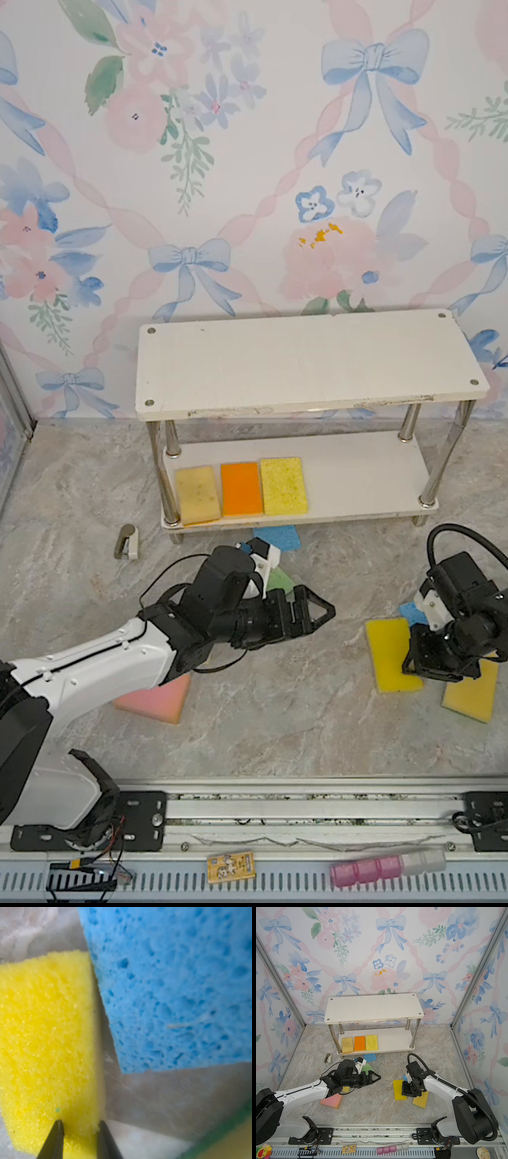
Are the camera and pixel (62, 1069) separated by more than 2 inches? yes
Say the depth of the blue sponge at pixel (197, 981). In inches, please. about 2.3 inches
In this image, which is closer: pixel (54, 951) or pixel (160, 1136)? pixel (54, 951)
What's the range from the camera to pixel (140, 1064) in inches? about 2.8 inches
